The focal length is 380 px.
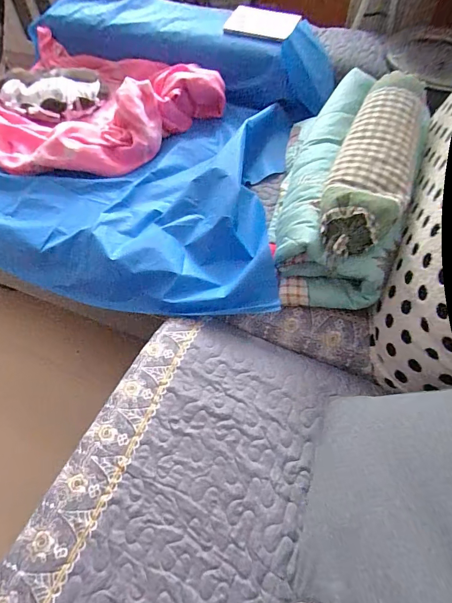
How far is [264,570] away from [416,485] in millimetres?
270

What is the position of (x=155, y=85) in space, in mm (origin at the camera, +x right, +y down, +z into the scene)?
(-200, -612, 1075)

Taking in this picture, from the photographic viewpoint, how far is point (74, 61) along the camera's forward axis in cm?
123.2

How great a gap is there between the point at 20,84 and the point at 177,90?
46.9 cm

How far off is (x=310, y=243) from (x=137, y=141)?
0.584 meters

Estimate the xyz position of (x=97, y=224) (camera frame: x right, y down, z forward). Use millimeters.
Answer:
(-290, -174, 856)

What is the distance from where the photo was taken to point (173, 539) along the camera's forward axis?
1.843 feet

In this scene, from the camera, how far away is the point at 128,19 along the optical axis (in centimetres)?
113.3

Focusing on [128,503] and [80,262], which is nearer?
[128,503]

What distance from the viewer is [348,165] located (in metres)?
0.694

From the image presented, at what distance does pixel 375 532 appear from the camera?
1.298 ft

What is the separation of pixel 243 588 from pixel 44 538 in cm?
30.3

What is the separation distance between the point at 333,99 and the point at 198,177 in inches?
14.19

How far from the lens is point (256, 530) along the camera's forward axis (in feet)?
1.843

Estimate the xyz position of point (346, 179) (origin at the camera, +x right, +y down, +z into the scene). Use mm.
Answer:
(215, -218, 678)

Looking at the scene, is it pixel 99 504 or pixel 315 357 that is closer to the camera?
pixel 99 504

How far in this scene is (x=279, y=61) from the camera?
40.98 inches

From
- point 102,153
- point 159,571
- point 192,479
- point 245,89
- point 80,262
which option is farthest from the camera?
point 245,89

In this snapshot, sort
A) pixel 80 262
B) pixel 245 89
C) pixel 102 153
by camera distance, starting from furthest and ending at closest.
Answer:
1. pixel 245 89
2. pixel 102 153
3. pixel 80 262

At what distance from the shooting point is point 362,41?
1.006m

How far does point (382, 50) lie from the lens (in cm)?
96.5

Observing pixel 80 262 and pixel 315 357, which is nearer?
pixel 315 357

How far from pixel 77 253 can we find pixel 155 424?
44.2 cm
